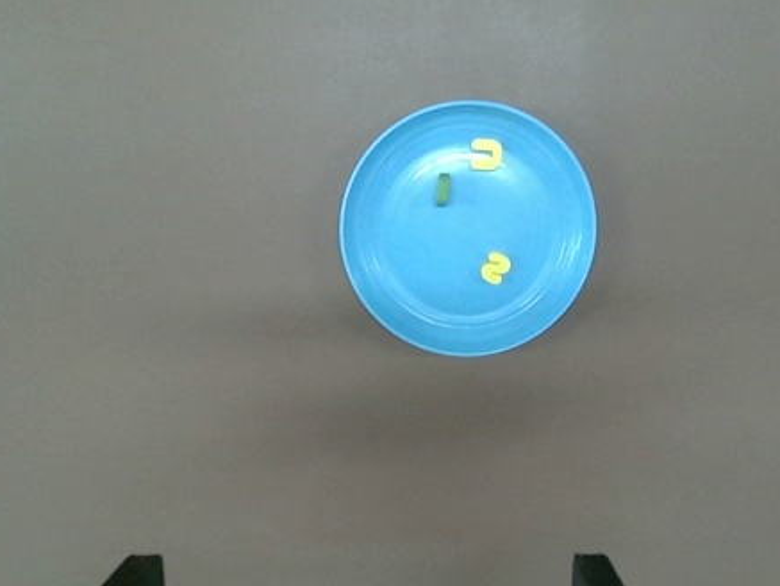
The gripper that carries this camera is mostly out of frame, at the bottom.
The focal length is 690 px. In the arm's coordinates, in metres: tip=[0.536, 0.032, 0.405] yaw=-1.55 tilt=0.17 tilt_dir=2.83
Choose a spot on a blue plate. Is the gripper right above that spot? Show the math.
Blue plate: pixel (400, 274)
Where the gripper would land: (429, 260)
Offset right in the image ≈ -0.022 m
Offset up in the image ≈ -0.011 m
Image right, in the arm's axes = (cos(yaw), sin(yaw)) = (cos(-1.55), sin(-1.55)) = (0.021, -1.000)
Image up, in the arm's axes = (-sin(yaw), cos(yaw)) = (1.000, 0.021)
Move = offset right * image right + offset up * image up = -0.022 * (0.021, -1.000) + (-0.011) * (1.000, 0.021) = (-0.011, 0.022) m
Goal = tip + move = (0.536, 0.032) + (-0.011, 0.022) = (0.525, 0.054) m
Distance to move = sqrt((-0.011)^2 + 0.022^2) = 0.025 m
Lined up (within 0.02 m)? 0.025 >= 0.02, so no
